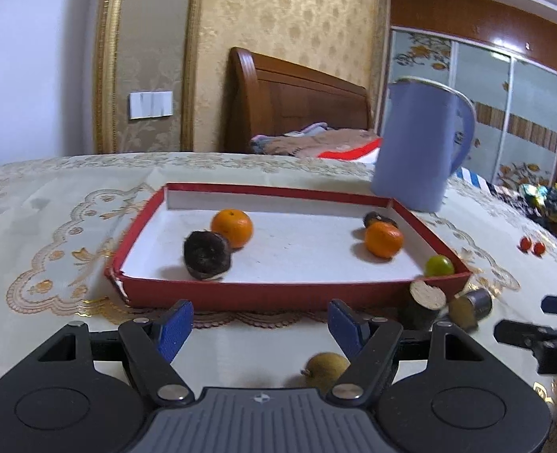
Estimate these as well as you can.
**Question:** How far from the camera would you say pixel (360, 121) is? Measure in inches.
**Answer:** 92in

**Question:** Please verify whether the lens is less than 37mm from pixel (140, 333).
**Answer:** No

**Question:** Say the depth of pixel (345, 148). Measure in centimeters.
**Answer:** 139cm

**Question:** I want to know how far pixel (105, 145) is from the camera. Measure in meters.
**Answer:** 0.78m

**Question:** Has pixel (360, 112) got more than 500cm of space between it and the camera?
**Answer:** No

